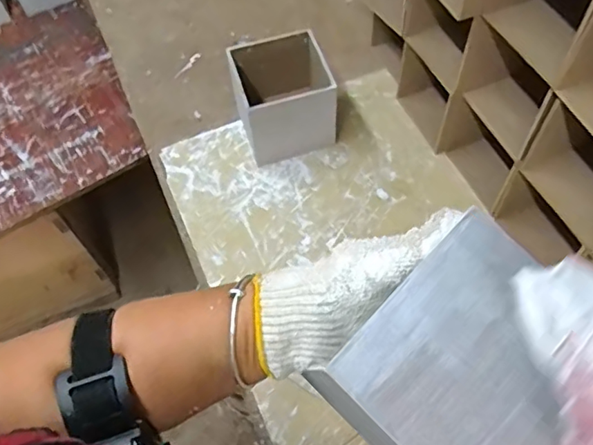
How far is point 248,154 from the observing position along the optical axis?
735 millimetres

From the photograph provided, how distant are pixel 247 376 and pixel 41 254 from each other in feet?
3.16

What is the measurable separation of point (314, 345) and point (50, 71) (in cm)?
105.9

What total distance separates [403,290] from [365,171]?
0.47 metres

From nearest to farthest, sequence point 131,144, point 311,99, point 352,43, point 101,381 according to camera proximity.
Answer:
point 101,381 → point 311,99 → point 352,43 → point 131,144

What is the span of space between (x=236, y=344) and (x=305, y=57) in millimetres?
527

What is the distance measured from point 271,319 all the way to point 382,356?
7.0 cm

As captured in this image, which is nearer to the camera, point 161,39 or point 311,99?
point 311,99

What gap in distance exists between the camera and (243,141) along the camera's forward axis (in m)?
0.75

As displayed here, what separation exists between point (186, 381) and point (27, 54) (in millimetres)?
1104

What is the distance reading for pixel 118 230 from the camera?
127.1 centimetres

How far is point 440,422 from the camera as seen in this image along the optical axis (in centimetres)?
24.2

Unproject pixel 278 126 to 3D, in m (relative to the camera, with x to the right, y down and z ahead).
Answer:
(-0.021, -0.116, 0.658)

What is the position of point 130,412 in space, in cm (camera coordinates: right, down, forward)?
(-8.7, 10.0, 28.5)

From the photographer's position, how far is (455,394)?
0.25 m

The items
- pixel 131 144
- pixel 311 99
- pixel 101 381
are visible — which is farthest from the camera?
pixel 131 144

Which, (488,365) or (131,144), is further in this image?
(131,144)

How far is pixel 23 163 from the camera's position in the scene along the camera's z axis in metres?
0.99

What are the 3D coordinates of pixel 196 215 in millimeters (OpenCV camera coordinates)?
(-128, -8, 693)

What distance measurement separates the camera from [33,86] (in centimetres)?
110.7

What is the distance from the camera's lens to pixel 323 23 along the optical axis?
2.786 feet

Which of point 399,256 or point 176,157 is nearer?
point 399,256

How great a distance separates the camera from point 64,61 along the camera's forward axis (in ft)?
3.77
